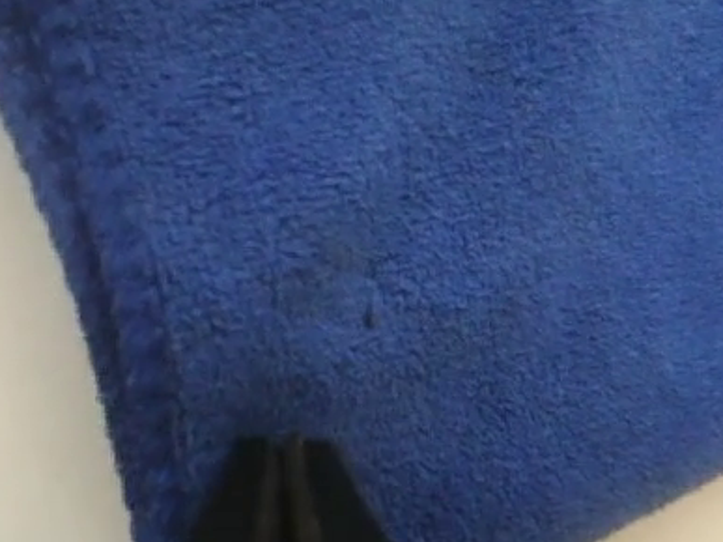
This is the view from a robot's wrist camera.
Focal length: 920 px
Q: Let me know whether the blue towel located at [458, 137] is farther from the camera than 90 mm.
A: yes
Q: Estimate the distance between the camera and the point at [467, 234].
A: Its depth is about 134 mm.
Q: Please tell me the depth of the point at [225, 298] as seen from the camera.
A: Around 114 mm.
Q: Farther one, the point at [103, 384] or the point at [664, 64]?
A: The point at [664, 64], by depth.
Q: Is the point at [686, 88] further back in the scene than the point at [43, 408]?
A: yes
